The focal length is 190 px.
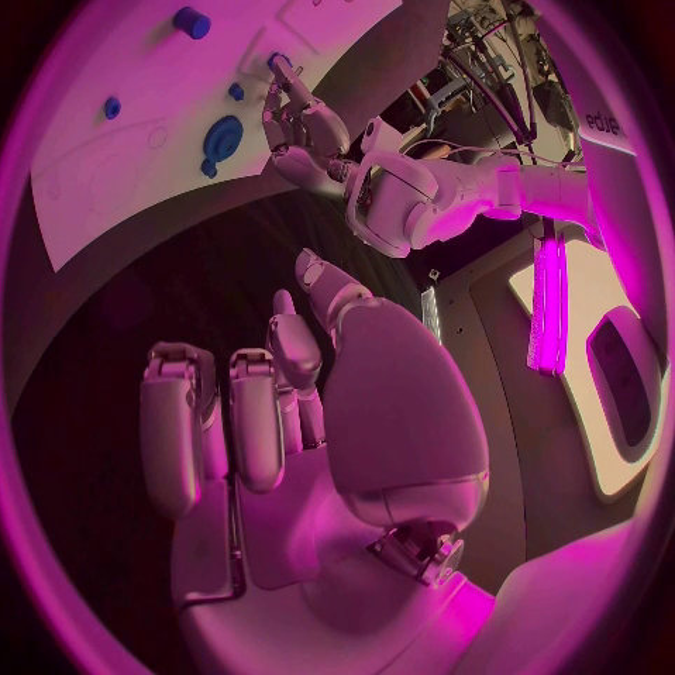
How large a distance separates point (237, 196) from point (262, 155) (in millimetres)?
100

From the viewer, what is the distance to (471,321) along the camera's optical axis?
1883 millimetres

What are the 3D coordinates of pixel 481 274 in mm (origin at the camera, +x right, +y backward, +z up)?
(1998, -2139, 697)

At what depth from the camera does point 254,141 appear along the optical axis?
0.809ft

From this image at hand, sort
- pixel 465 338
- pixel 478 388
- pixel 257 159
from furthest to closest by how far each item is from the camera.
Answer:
pixel 465 338 → pixel 478 388 → pixel 257 159

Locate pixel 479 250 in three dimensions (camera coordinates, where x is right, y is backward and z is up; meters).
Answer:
(2.157, -2.283, 1.048)

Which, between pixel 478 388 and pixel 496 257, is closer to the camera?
pixel 478 388

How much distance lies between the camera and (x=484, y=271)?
2120 mm

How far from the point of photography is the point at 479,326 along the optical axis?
176.4cm

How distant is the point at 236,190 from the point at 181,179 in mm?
171

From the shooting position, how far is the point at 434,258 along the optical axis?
2.591 m

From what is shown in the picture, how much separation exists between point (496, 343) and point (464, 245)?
4.740 ft

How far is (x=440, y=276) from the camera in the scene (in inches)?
106.68

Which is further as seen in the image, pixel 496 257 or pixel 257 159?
pixel 496 257

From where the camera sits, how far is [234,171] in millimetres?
272

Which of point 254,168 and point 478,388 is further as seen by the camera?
point 478,388

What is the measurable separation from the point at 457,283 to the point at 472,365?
1.247 meters

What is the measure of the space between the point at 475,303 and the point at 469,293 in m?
0.205

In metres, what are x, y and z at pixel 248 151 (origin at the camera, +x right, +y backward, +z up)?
(-0.160, -0.257, 0.272)

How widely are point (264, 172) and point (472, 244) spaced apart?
3020 millimetres

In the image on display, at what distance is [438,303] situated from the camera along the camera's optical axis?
2.501 meters

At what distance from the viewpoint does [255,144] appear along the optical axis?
0.256m

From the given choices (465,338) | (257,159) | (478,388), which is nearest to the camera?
(257,159)
